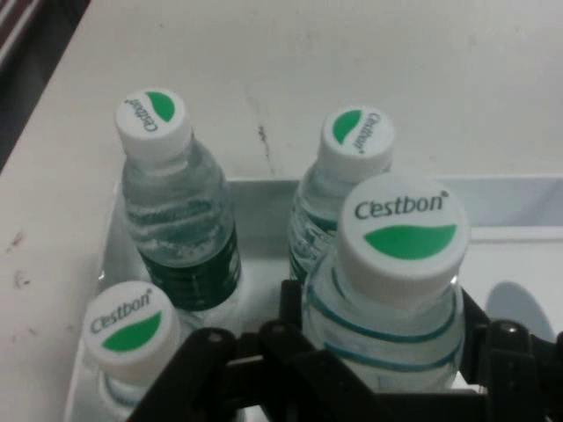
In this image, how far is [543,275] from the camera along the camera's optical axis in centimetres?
31.6

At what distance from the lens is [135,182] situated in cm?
25.9

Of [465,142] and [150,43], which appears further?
[150,43]

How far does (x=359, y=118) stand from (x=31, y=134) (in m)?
0.37

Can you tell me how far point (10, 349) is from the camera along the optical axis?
0.38 meters

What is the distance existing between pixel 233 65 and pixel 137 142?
1.055 ft

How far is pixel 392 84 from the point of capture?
51.2 centimetres

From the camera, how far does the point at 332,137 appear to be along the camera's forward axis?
0.748ft

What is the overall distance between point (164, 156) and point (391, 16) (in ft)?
1.34

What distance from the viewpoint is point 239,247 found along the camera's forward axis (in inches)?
16.30

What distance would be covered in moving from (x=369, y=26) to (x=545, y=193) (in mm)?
281

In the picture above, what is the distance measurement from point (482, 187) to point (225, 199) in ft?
0.58

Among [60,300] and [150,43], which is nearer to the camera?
[60,300]

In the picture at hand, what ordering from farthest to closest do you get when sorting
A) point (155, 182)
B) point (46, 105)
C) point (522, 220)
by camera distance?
point (46, 105)
point (522, 220)
point (155, 182)

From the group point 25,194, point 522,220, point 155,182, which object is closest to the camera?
point 155,182

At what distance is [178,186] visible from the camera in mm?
262

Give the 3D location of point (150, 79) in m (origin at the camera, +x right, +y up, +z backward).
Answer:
(-0.129, 0.129, -0.525)

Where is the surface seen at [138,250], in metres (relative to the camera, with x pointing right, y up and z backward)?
(-0.082, -0.023, -0.304)

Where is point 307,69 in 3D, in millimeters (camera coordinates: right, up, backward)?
(25, 139, -527)

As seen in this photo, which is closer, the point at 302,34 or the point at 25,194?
the point at 25,194

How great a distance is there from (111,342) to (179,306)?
0.538ft

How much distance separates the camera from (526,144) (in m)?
0.47

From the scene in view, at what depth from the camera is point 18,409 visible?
35.6cm
